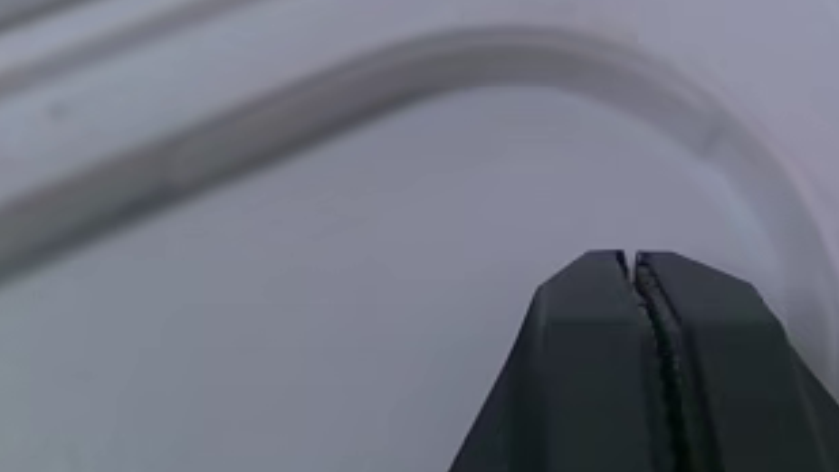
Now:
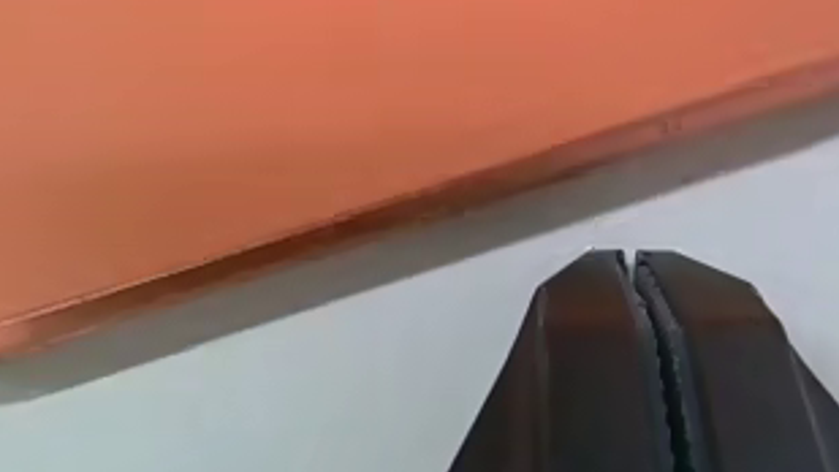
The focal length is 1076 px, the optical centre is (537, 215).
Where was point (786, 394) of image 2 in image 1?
on the gripper
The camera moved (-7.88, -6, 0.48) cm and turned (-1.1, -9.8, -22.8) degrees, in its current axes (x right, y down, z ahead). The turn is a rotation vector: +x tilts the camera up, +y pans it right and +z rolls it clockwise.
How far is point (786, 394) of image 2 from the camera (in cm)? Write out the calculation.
In image 1: it moves with the camera, so can't triangulate
Depth by eye ≈ 7.2 cm
